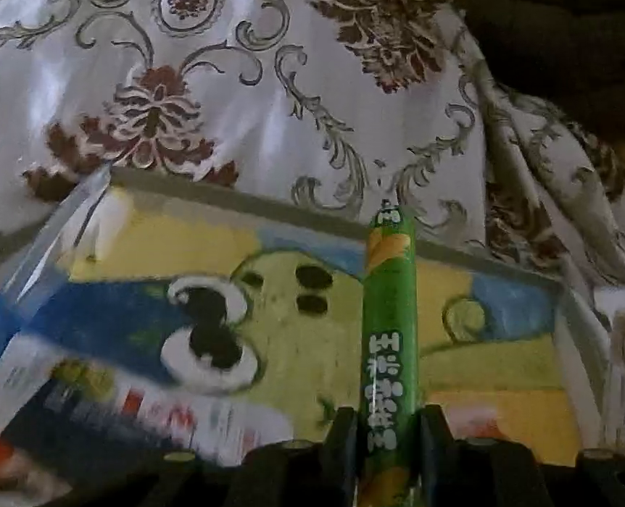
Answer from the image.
1. Guess how far the spot at (552, 212) is from the lens. Give it in metres. A rough figure will do. Tell me briefly.
I'd say 0.49m.
2. In terms of depth, which comes first from the camera: the spot at (589, 461) or the long green snack stick at (390, 339)? Tell me briefly.
Going with the spot at (589, 461).
3. The long green snack stick at (390, 339) and the shallow box at (309, 215): distance, in metres? A rough figure will do. Tell me briefly.
Around 0.24m, point to point.
4. Measure the spot at (552, 212) to the floral quilt at (112, 27), straight line. Give it in metres. A rough figure will do. Tell me briefly.
Estimated: 0.44m.
5. Would you say the shallow box at (309, 215) or the spot at (548, 242) is farther from the camera? Tell me briefly.
The spot at (548, 242) is the more distant one.
6. Which of the floral quilt at (112, 27) and the spot at (113, 390) is the camera farther from? Tell me briefly.
The floral quilt at (112, 27) sits farther back.
7. distance from camera to the spot at (433, 12), in metres? A rough figure will do. Tell me briefly.
Close to 0.72m.
